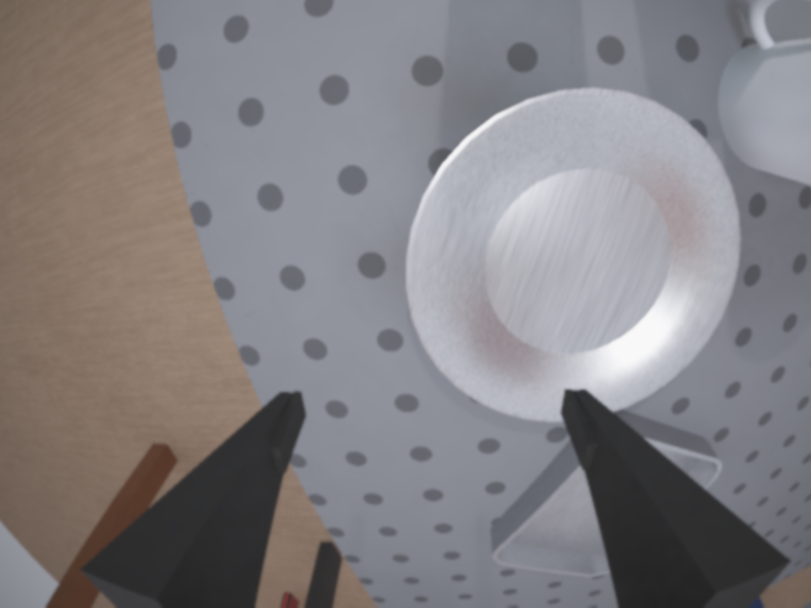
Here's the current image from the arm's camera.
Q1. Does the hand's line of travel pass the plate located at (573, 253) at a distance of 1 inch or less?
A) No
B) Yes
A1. A

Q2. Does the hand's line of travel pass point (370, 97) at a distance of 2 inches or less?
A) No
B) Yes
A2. A

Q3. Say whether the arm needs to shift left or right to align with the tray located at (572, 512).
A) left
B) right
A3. B

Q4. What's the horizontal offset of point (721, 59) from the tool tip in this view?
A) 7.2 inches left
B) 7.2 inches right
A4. B

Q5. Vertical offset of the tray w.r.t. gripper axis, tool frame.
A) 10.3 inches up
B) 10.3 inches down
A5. B

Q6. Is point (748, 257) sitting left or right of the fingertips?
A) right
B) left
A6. A

